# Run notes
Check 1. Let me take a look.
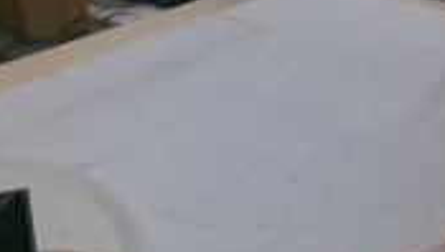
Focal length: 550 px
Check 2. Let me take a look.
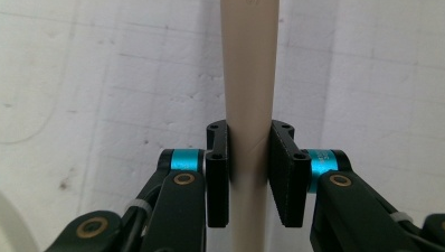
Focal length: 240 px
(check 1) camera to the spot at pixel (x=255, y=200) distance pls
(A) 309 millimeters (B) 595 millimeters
A

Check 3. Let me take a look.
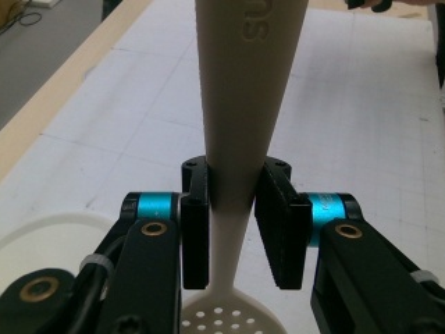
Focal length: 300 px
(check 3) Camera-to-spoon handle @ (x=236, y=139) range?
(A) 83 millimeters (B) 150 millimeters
A

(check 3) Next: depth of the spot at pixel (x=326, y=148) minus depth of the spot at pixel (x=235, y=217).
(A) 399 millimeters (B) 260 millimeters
B

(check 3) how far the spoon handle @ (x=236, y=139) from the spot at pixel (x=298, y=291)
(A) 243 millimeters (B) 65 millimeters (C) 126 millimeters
A

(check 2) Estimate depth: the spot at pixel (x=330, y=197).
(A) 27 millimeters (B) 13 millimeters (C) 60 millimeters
C

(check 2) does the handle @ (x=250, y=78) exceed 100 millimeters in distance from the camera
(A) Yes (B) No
B

